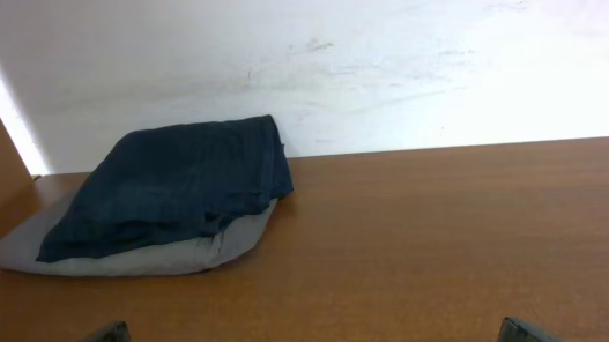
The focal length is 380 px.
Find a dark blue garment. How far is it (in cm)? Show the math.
Pixel: (184, 177)
Edges: (72, 203), (285, 161)
Size in the image = √((285 − 72)² + (203 − 161)²) = 217 px
Actual size ≈ 27.3 cm
Depth = focal length × actual size ÷ size in the image = 380 × 27.3 ÷ 217 = 47.8 cm
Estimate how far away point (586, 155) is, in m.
0.54
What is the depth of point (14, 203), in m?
0.59
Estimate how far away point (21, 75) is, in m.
0.60
